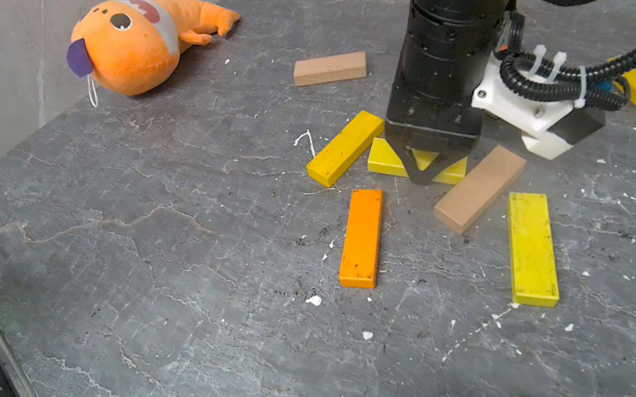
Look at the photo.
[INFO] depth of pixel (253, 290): 32 cm.
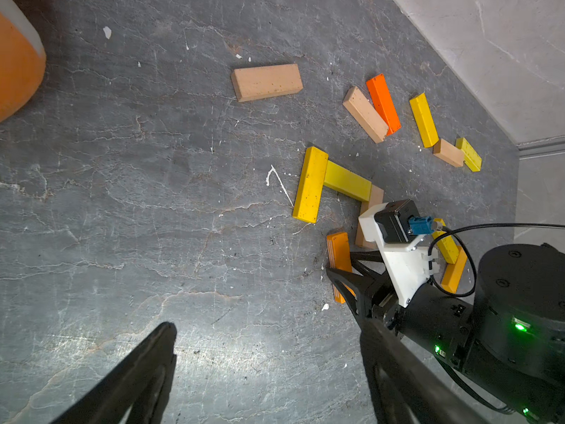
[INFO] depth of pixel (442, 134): 50 cm.
